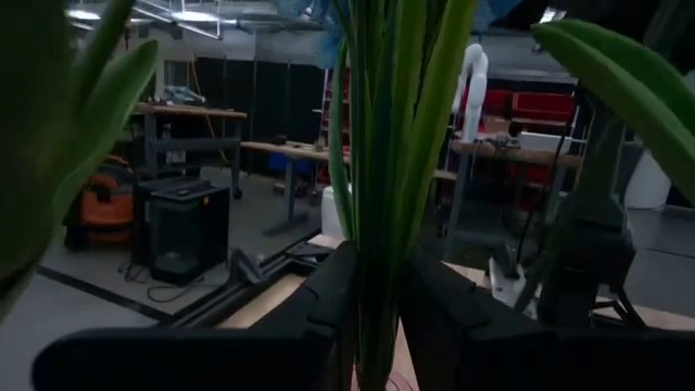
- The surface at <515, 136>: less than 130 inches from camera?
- yes
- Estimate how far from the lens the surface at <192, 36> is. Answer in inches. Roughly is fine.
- 182 inches
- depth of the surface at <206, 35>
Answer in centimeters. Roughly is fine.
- 465 centimeters
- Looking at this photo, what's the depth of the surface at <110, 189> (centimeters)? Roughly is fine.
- 231 centimeters
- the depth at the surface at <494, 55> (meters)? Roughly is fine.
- 4.12 meters
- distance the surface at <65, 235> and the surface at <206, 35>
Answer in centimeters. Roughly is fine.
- 335 centimeters
